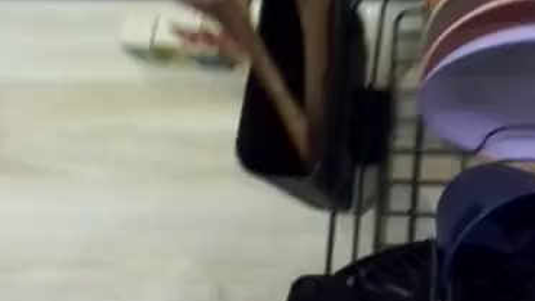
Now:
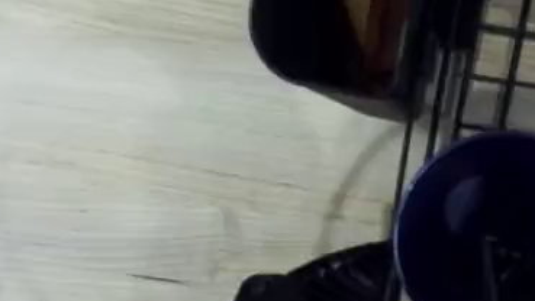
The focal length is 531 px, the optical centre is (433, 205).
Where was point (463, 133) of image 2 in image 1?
[390, 219]
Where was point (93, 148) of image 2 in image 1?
[128, 251]
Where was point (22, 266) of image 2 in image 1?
out of view
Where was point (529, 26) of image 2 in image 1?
[424, 145]
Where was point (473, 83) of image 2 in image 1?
[390, 185]
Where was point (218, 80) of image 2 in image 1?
[216, 198]
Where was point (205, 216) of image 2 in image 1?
[204, 292]
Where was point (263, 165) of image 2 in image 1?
[246, 252]
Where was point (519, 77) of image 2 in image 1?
[422, 179]
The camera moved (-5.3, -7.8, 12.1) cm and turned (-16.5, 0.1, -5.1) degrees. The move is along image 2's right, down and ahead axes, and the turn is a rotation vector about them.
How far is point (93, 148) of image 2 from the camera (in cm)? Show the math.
Match in image 1: (128, 251)
Lens distortion: small
Without the rotation = (128, 251) rotated by (16.5, -0.1, 5.1) degrees = (123, 68)
Parallax in y = 68 - 148 = -80 px
Pixels from centre = 68 - 205 = -137 px
Depth = (focal length * move down - pixels from centre * move ahead) / parallax = (531 * (-7.8) - (-137) * 12.1) / (-80) = (-4141.8 - (-1657.7)) / (-80) = -2484.1 / (-80) = 31.1 cm
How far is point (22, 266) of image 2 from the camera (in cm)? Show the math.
Match in image 1: out of view, so can't triangulate
Estimated depth ~ 31.1 cm
